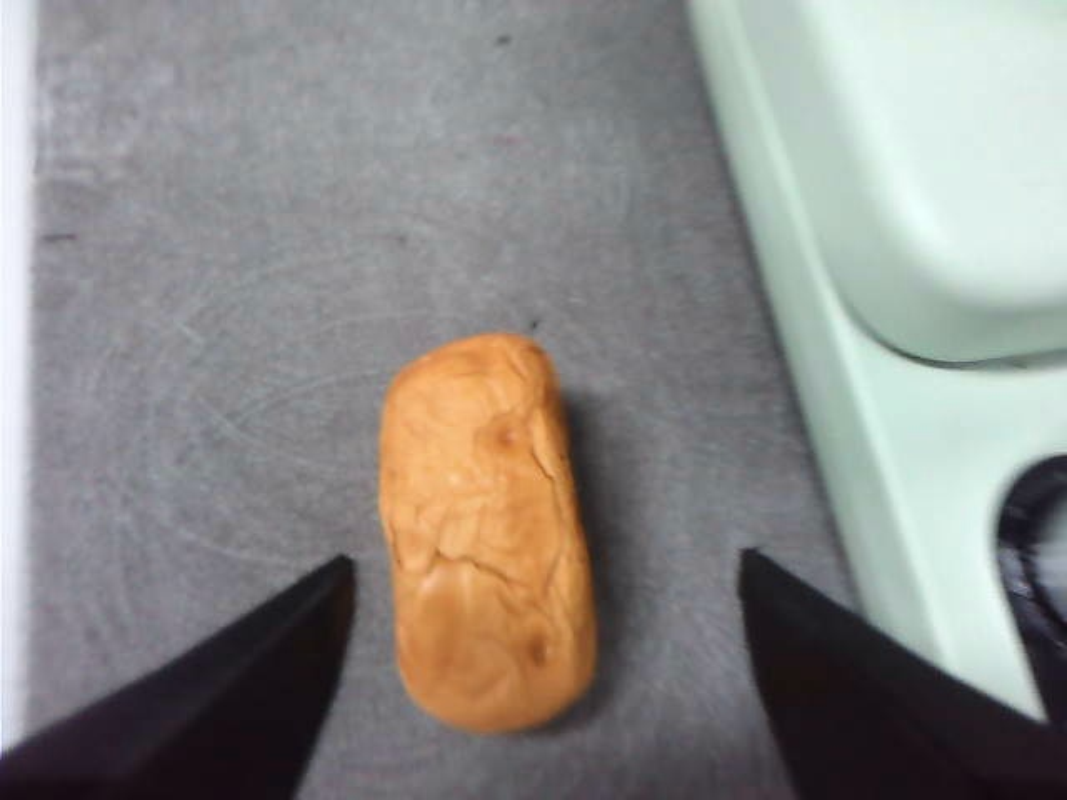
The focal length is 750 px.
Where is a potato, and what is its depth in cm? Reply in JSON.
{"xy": [487, 525], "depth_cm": 16.2}
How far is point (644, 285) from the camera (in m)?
0.24
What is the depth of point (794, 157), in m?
0.19
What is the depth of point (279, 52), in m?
0.26
